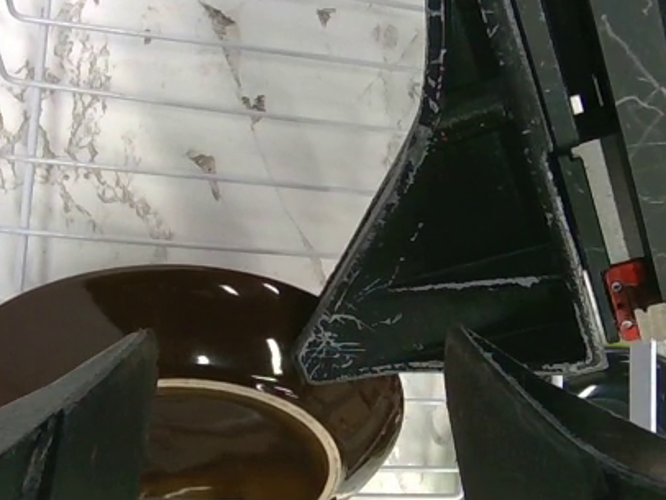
the surface at <548, 335> or the surface at <440, 84> nearer to camera

the surface at <440, 84>

What's the distance to the surface at <230, 228> from the camera position? Give it in meters.

roughly 0.294 m

How far back from the lens is the surface at <143, 410>? Give it in meters.

roughly 0.134 m

